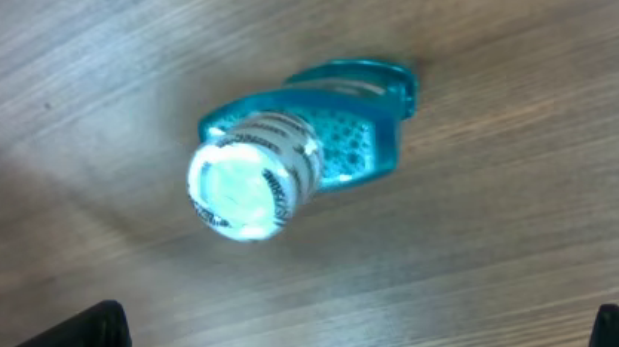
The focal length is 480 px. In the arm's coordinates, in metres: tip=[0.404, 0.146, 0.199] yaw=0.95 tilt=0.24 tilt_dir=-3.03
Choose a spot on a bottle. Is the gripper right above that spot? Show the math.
Bottle: at (302, 138)
Going straight down, the gripper lands at: (417, 125)
Error right in the image: about -0.033 m
Error up in the image: about 0.020 m, after correcting for the viewing angle (in raw pixels, the point is below the landing spot)
Image right, in the arm's axes = (cos(yaw), sin(yaw)) = (cos(0.95), sin(0.95)) = (0.582, 0.813)
Image up, in the arm's axes = (-sin(yaw), cos(yaw)) = (-0.813, 0.582)
Move = error right * image right + error up * image up = -0.033 * (0.582, 0.813) + 0.020 * (-0.813, 0.582) = (-0.035, -0.015) m
Target = tip + move = (0.404, 0.146) + (-0.035, -0.015) = (0.369, 0.131) m
Distance to move = sqrt((-0.035)^2 + (-0.015)^2) = 0.038 m
Lined up (within 0.02 m)? 0.038 >= 0.02, so no
